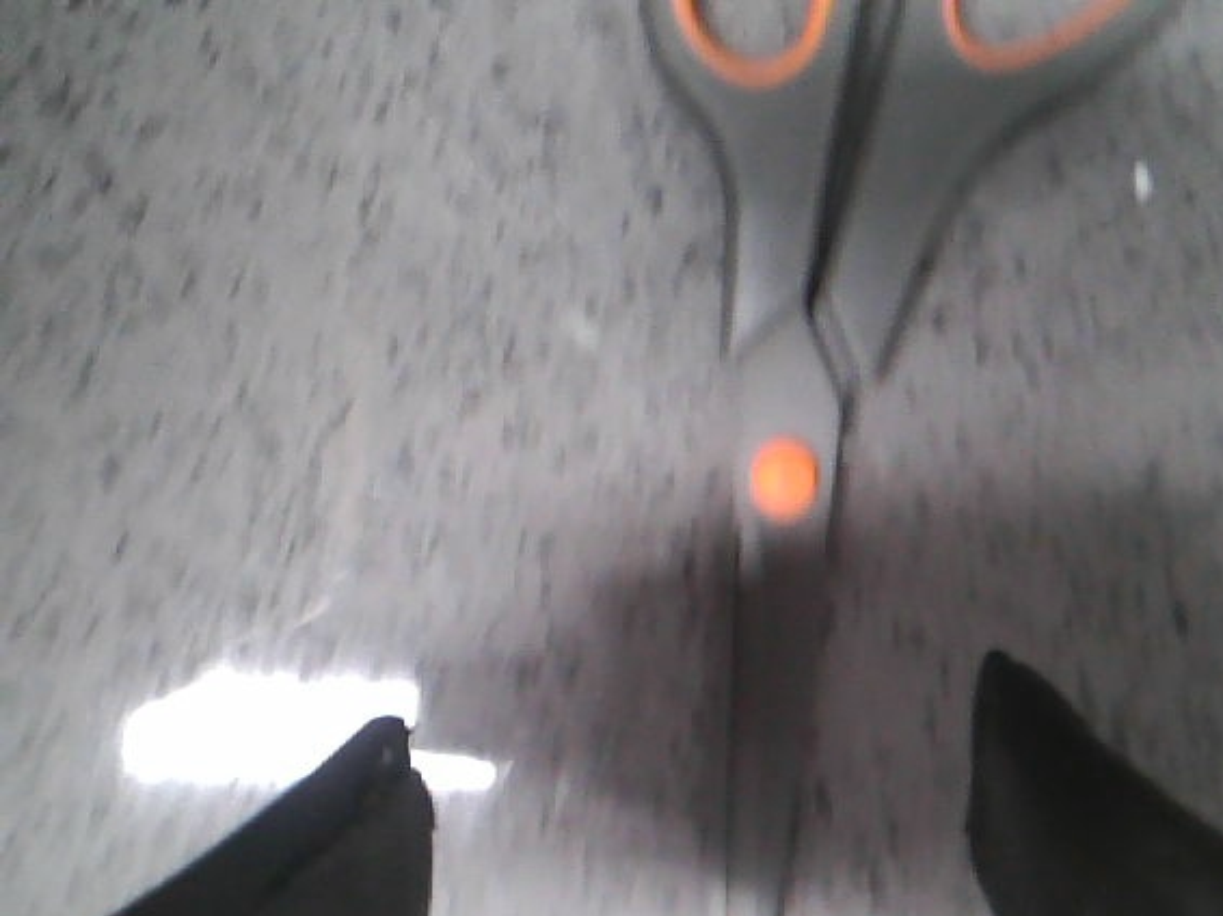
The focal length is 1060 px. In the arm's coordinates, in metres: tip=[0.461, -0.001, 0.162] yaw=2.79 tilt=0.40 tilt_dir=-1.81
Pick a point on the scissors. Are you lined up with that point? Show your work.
Scissors: at (852, 135)
Going straight down, the gripper lands at: (724, 715)
Error right in the image ≈ 0.022 m
Error up in the image ≈ 0.086 m
Image right, in the arm's axes = (cos(yaw), sin(yaw)) = (cos(2.79), sin(2.79)) = (-0.939, 0.344)
Image up, in the arm's axes = (-sin(yaw), cos(yaw)) = (-0.344, -0.939)
Move = error right × image right + error up × image up = 0.022 × (-0.939, 0.344) + 0.086 × (-0.344, -0.939) = (-0.050, -0.073) m
Target = tip + move = (0.461, -0.001) + (-0.050, -0.073) = (0.411, -0.074) m
Distance to move = √((-0.050)² + (-0.073)²) = 0.088 m
Lined up (within 0.02 m)? 0.088 ≥ 0.02, so no
